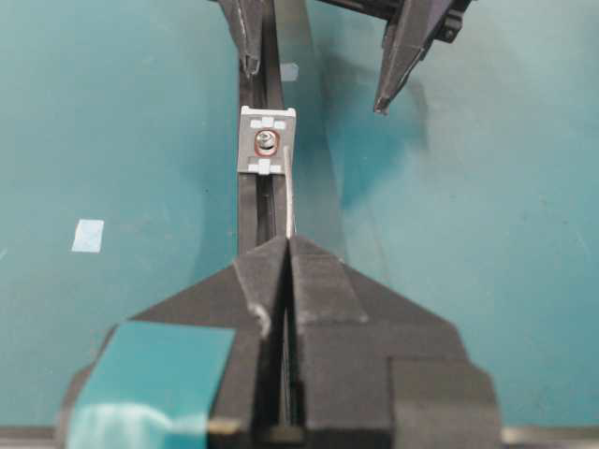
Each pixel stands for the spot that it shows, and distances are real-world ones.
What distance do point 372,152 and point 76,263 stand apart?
0.494 feet

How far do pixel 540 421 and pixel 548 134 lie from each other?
0.178 metres

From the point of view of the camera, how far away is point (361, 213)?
27.3 cm

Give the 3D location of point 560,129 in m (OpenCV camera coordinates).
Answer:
(0.145, -0.057, 0.333)

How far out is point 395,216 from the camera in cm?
27.3

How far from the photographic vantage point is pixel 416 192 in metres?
0.286

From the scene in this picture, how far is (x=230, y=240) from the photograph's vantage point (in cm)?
25.5

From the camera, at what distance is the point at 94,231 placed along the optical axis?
0.253 metres

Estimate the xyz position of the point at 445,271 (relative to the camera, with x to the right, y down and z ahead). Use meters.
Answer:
(0.062, 0.016, 0.252)

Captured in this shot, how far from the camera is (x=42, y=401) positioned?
198mm

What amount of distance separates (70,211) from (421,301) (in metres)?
0.151

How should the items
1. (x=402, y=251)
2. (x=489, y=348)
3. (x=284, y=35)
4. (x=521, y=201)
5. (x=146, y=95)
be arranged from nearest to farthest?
(x=489, y=348)
(x=402, y=251)
(x=521, y=201)
(x=146, y=95)
(x=284, y=35)

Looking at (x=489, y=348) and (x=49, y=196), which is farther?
(x=49, y=196)

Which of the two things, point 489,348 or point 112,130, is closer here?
point 489,348

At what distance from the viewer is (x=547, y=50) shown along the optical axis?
396 millimetres

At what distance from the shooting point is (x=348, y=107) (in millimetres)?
332

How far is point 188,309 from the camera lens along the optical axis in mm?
92

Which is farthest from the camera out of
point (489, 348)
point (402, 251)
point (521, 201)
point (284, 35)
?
point (284, 35)

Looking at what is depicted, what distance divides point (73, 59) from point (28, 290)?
0.553 ft

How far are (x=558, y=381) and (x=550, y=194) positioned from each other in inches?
4.23

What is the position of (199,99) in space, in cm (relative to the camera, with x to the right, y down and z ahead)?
(-5.1, -7.2, 32.6)

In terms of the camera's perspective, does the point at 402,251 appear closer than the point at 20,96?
Yes
